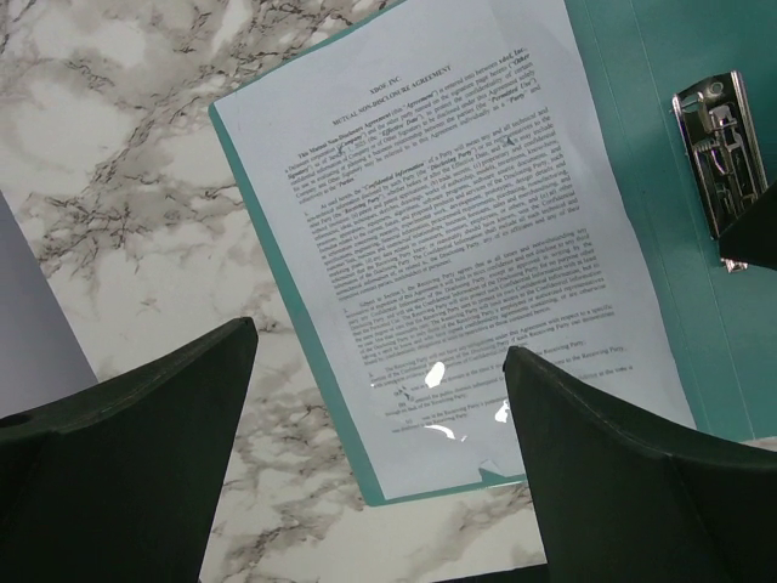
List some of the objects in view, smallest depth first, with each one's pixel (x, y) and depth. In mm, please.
green clipboard: [721, 326], 265 mm
white printed document: [435, 186], 290 mm

